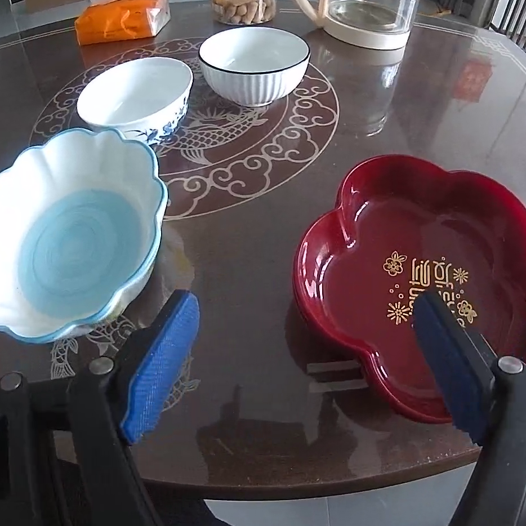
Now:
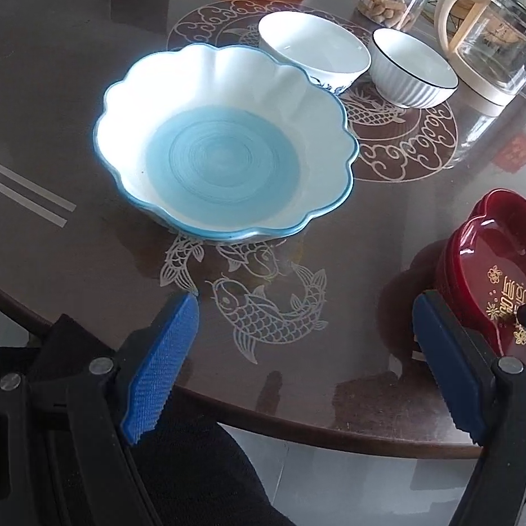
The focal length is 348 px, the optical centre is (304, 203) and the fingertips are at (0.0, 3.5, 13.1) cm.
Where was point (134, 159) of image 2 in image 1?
[9, 282]
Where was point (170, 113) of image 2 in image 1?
[28, 225]
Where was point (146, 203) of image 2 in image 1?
out of view
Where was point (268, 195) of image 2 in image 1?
[117, 267]
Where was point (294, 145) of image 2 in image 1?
[133, 205]
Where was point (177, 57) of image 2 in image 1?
[13, 170]
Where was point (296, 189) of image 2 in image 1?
[139, 250]
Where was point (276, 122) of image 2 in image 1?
[115, 189]
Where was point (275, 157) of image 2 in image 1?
[117, 227]
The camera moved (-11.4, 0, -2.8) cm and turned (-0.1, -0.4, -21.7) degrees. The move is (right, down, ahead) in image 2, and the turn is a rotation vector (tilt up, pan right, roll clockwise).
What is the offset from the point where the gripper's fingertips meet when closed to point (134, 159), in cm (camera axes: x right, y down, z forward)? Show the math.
Match in image 1: (9, 282)
Lens distortion: too large to triangulate
Depth by eye ≈ 21.7 cm
Right of the camera ≈ -11.7 cm
Down from the camera ≈ -3.0 cm
Offset = (right, down, depth) − fingertips = (-11.7, -3.0, 21.7) − (0.0, 3.5, 13.1) = (-11.7, -6.5, 8.6) cm
Between the fingers? no
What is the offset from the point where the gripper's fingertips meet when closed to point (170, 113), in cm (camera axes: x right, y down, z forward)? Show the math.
Match in image 1: (28, 225)
Lens distortion: too large to triangulate
Depth by eye ≈ 25.3 cm
Right of the camera ≈ -10.6 cm
Down from the camera ≈ -7.1 cm
Offset = (right, down, depth) − fingertips = (-10.6, -7.1, 25.3) − (0.0, 3.5, 13.1) = (-10.6, -10.6, 12.2) cm
Between the fingers? no
